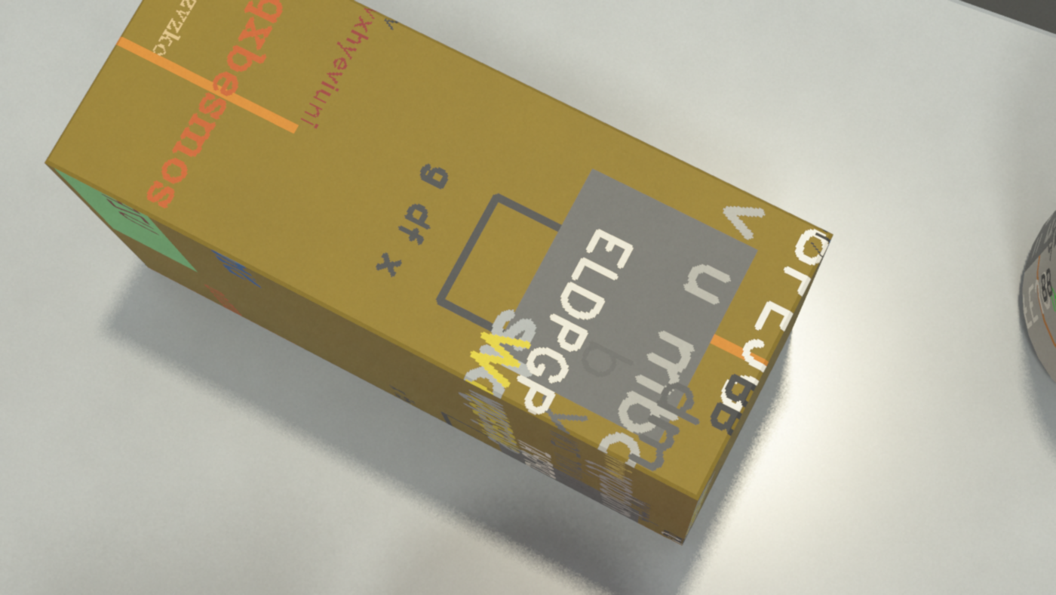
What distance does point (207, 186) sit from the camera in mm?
401

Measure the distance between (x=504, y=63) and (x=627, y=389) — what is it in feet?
0.478

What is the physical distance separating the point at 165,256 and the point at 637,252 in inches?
4.91

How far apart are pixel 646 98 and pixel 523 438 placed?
0.115 metres

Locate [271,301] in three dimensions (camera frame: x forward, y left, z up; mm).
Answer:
(431, 59, -1)

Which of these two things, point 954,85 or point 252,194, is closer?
point 252,194

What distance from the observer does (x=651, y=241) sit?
39.4cm

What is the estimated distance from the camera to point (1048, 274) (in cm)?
45.0

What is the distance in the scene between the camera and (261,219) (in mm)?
399

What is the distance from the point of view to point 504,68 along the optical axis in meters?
0.504

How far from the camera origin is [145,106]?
40.6 cm

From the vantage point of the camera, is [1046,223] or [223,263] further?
[1046,223]

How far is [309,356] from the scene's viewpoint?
489 mm

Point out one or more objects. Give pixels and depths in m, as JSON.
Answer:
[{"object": "box", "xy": [447, 238], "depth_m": 0.396}]

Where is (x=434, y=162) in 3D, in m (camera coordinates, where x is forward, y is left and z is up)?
(0.400, 0.020, 0.029)

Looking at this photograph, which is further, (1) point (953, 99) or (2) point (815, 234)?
(1) point (953, 99)

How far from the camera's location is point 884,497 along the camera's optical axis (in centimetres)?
47.4

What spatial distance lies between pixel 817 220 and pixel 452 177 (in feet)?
0.425
